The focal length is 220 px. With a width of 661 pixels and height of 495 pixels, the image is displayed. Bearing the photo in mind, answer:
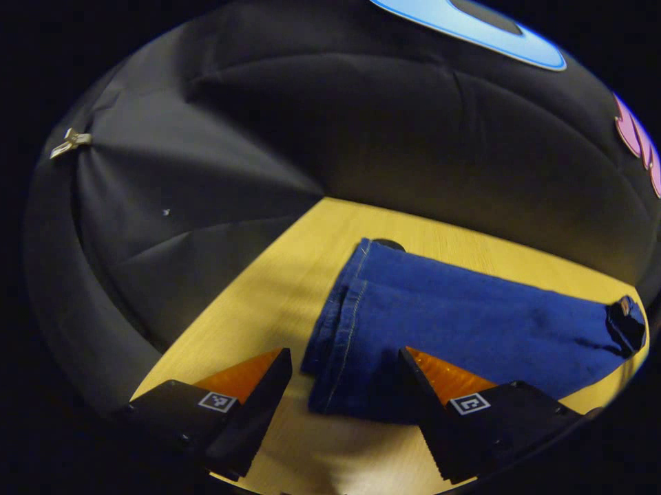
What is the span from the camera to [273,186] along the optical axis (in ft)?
1.173

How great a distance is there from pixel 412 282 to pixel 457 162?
0.197 metres

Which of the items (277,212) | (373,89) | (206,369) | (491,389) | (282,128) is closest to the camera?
(491,389)

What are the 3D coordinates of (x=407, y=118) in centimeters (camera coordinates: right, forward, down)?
(9.2, 22.0, -18.6)

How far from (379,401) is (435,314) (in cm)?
10.9

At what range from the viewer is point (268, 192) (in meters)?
0.363

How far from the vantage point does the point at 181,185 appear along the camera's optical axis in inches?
11.72

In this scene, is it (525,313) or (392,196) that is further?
(392,196)

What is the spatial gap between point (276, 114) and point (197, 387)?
353mm

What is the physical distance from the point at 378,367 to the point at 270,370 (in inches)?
3.44

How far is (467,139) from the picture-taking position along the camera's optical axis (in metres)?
0.210

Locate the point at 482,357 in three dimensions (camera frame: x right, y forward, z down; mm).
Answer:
(136, 141, 115)

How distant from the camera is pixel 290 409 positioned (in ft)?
0.391

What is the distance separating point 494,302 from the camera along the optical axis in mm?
193

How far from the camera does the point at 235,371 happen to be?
0.098m

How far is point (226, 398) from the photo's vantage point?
0.065 m

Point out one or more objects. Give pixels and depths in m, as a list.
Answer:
- jeans (458, 322): 0.176 m
- wooden table (265, 302): 0.208 m
- cuffs (338, 344): 0.164 m

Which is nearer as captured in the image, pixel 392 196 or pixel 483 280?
pixel 483 280
